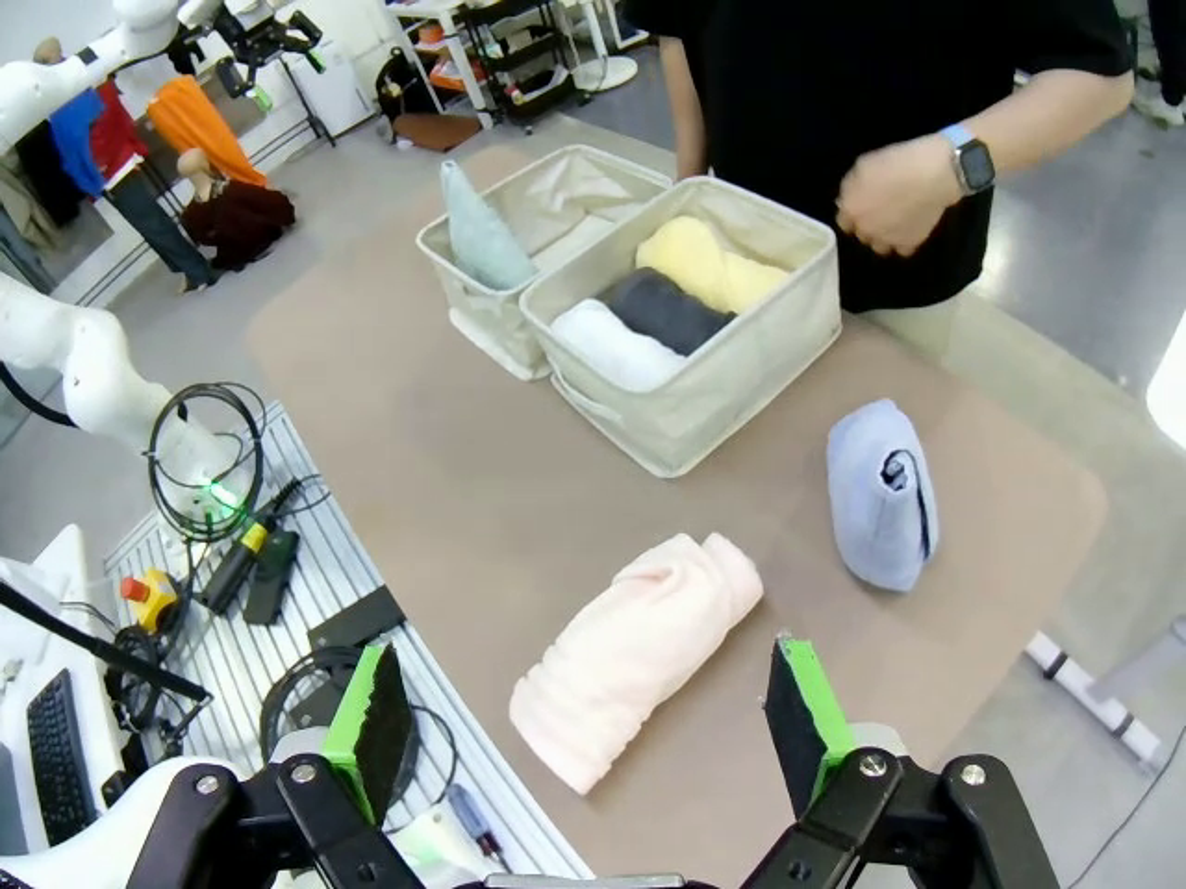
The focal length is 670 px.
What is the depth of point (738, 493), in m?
0.646
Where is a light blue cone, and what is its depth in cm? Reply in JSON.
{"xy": [881, 493], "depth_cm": 41.1}
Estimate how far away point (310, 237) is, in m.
3.049
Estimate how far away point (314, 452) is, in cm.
83.9
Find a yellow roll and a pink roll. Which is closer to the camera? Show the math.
Yellow roll: pixel (714, 265), depth ≈ 70.2 cm
Pink roll: pixel (634, 652), depth ≈ 50.3 cm
Comparison: 50.3 < 70.2
Answer: pink roll
